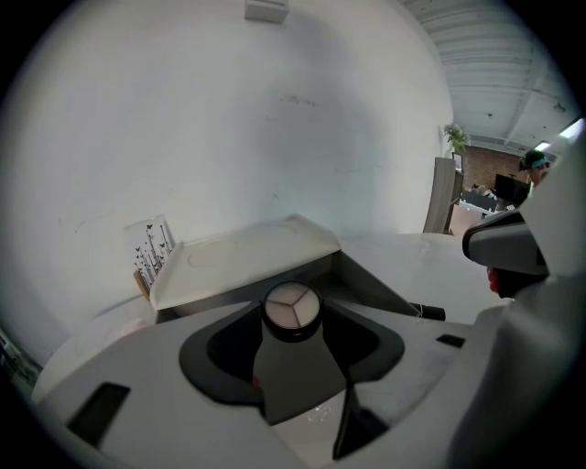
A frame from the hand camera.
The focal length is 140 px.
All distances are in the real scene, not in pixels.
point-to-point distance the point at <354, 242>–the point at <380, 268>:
11.7 centimetres
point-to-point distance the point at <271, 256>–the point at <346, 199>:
26.7 centimetres
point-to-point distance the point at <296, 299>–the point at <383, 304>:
11.4 centimetres
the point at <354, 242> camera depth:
34.9 centimetres
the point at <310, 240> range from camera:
20.3 centimetres
